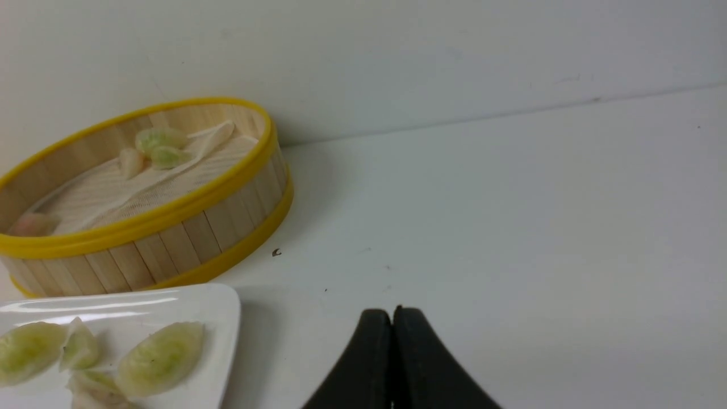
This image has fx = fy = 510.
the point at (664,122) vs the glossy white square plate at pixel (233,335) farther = The point at (664,122)
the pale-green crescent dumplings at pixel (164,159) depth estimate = 54 centimetres
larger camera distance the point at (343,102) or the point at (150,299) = The point at (343,102)
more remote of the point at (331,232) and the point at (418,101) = The point at (418,101)
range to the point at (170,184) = 50 centimetres
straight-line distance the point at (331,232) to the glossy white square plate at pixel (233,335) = 14 centimetres
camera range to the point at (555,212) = 41 centimetres
